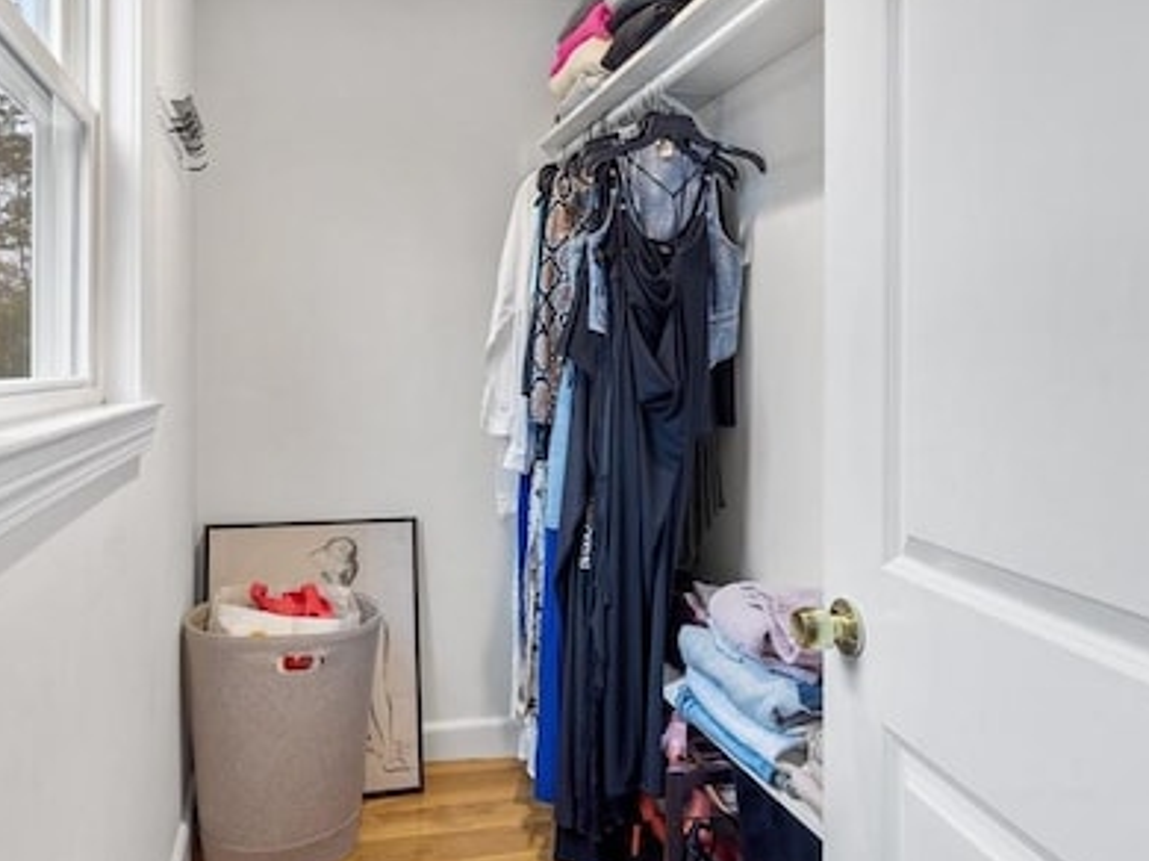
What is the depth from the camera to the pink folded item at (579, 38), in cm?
213.1
